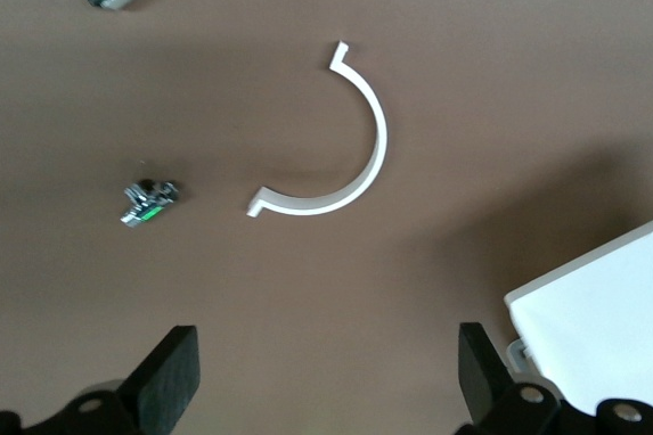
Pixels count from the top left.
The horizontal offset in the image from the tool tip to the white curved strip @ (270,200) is 7.9 cm to the left.
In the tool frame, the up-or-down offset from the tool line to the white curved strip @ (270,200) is 0.3 cm up.
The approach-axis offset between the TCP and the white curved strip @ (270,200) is 28.2 cm.
